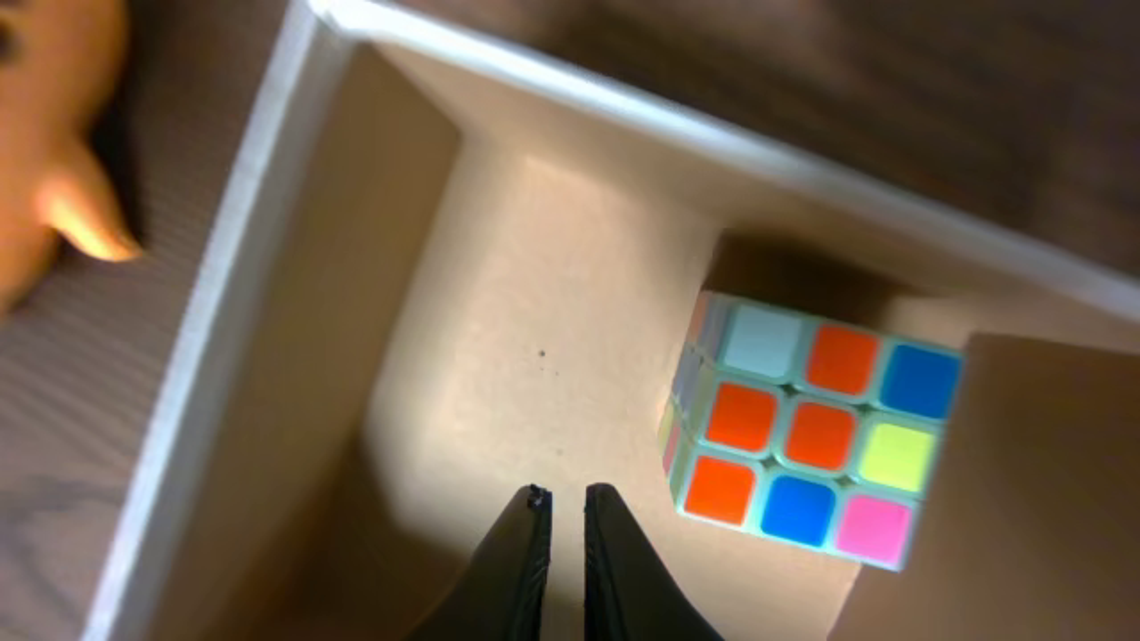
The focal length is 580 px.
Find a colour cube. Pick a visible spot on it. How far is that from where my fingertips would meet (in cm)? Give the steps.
Where the fingertips would meet: at (563, 530), depth: about 9.5 cm
Colour cube: at (813, 397), depth: about 13.6 cm
Ahead = object depth - fingertip depth = 13.6 - 9.5 = 4.1 cm
Right of the fingertips: about 5.9 cm
Down from the fingertips: about -1.6 cm
Distance = sqrt(ahead^2 + right^2 + down^2) = sqrt(4.1^2 + 5.9^2 + (-1.6)^2) = 7.4 cm
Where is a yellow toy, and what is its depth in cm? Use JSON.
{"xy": [61, 34], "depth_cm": 16.1}
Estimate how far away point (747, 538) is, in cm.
20.0
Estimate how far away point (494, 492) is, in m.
0.205
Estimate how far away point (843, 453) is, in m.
0.137
